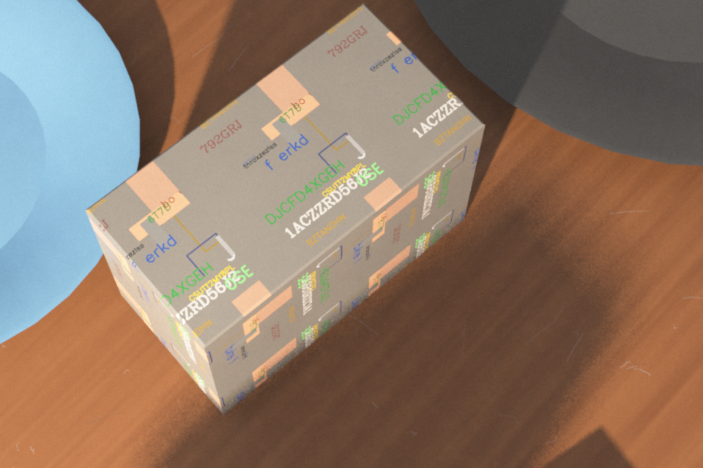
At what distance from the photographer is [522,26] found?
567 millimetres

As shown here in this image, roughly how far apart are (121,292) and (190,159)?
8.6cm

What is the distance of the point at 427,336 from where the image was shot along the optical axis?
529 mm

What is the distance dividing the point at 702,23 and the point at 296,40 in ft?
0.546

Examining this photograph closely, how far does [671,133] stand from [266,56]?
0.538 feet

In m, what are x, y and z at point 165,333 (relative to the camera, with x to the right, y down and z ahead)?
(-0.065, 0.035, 0.496)

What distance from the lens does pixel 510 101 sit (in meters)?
0.544

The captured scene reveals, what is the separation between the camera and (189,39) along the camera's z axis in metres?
0.575

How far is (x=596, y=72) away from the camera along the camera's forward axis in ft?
1.840

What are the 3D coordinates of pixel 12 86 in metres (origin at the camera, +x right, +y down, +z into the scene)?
(-0.136, -0.059, 0.562)

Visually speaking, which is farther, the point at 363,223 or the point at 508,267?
the point at 508,267

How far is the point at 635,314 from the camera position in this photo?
53.3 cm

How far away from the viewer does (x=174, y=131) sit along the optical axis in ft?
1.835

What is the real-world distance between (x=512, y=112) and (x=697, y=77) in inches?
2.96

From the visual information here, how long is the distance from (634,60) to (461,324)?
13.2 centimetres

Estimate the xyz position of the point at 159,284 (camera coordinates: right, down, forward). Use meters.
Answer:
(-0.061, 0.016, 0.446)

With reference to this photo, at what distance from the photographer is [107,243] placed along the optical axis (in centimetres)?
46.7

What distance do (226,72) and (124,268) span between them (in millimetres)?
126

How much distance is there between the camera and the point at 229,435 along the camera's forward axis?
514 millimetres
